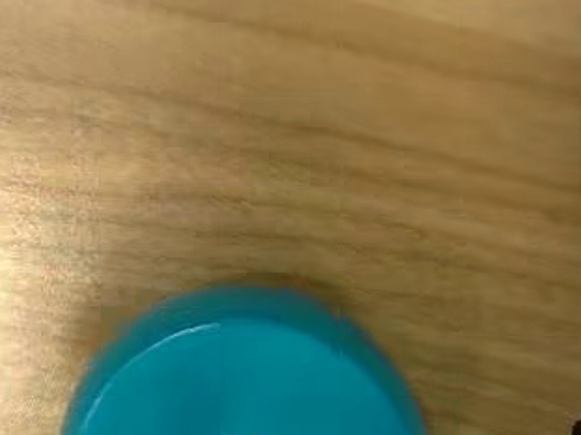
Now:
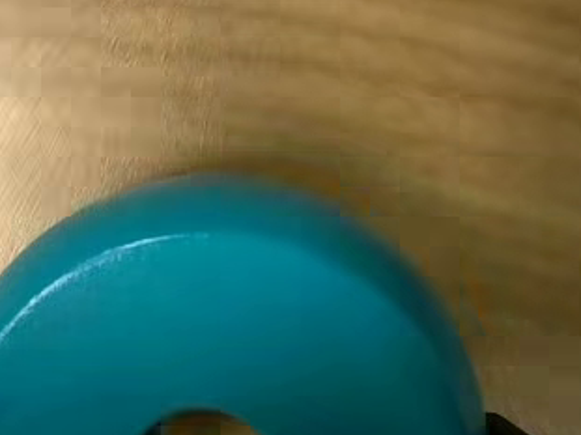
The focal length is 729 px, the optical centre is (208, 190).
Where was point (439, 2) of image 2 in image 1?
[402, 190]
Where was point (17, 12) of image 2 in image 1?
[88, 202]
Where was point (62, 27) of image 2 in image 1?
[121, 212]
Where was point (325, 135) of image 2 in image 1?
[321, 290]
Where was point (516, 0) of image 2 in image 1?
[460, 187]
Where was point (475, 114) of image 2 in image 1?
[435, 272]
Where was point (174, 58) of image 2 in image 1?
[205, 234]
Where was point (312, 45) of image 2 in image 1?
[309, 223]
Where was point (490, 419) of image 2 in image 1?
on the gripper
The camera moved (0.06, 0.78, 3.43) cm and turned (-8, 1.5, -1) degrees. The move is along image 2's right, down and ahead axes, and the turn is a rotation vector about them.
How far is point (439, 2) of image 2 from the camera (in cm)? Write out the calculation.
Match in image 1: (402, 190)
Lens distortion: small
Corrected for the turn = (402, 190) rotated by (8, -1.5, 1) degrees = (384, 91)
Parallax in y = 91 - 2 = 89 px
Pixels from centre = 91 - 190 = -99 px
Depth = (focal length * move down - pixels from centre * move ahead) / parallax = (729 * 0.78 - (-99) * 3.43) / 89 = (568.62 - (-339.57)) / 89 = 908.19 / 89 = 10.2 cm
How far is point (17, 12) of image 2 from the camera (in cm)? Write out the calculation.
Match in image 1: (88, 202)
Lens distortion: small
Corrected for the turn = (88, 202) rotated by (8, -1.5, 1) degrees = (68, 97)
Parallax in y = 97 - 12 = 85 px
Pixels from centre = 97 - 190 = -93 px
Depth = (focal length * move down - pixels from centre * move ahead) / parallax = (729 * 0.78 - (-93) * 3.43) / 85 = (568.62 - (-318.99)) / 85 = 887.61 / 85 = 10.4 cm
